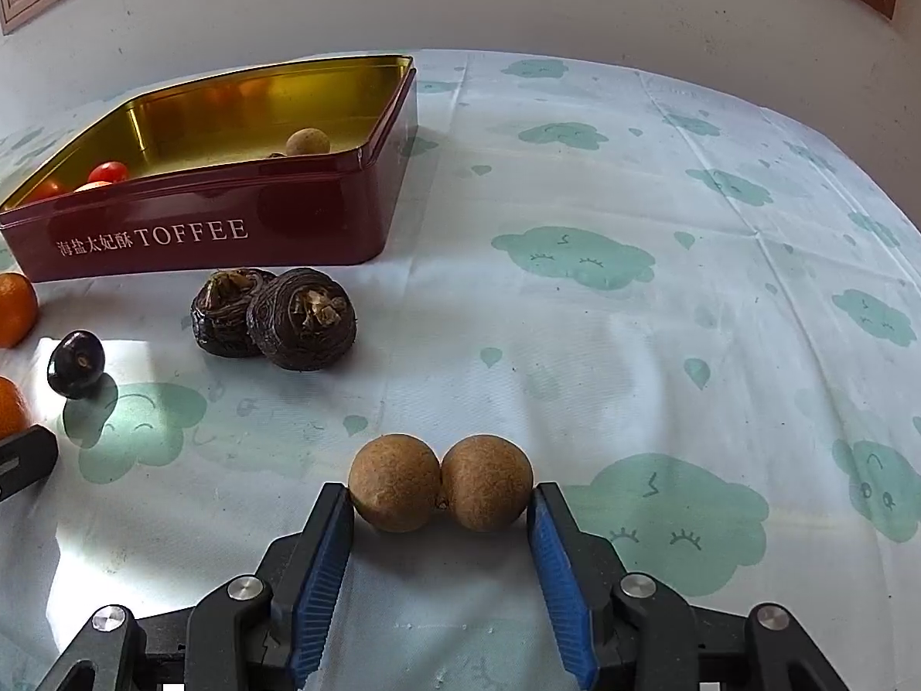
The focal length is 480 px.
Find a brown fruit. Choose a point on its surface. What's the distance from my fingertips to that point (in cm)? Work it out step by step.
Where the fingertips would meet: pixel (443, 507), depth ≈ 12.9 cm
Brown fruit: pixel (486, 473), depth ≈ 11.1 cm
Forward = object depth - fingertip depth = 11.1 - 12.9 = -1.8 cm
Right of the fingertips ≈ 1.0 cm
Down from the fingertips ≈ -1.4 cm
Straight-line distance = sqrt(forward^2 + right^2 + down^2) = sqrt((-1.8)^2 + 1.0^2 + (-1.4)^2) = 2.5 cm
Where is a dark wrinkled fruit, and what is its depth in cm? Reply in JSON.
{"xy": [301, 319], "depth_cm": 14.4}
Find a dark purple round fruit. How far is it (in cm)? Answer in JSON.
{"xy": [78, 361], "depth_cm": 14.2}
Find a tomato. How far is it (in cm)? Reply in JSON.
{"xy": [108, 172], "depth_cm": 23.6}
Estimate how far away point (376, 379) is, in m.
0.157
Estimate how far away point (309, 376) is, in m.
0.157
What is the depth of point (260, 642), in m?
0.066
